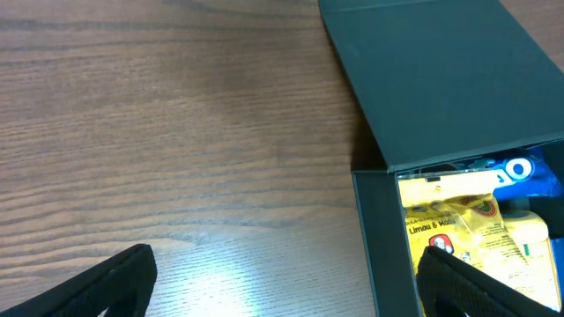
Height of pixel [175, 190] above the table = 0 mm
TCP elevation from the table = 186 mm
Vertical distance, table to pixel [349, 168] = 0 mm
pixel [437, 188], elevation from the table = 51 mm
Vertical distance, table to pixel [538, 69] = 54 mm
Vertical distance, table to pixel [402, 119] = 67 mm
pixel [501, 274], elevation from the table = 85 mm
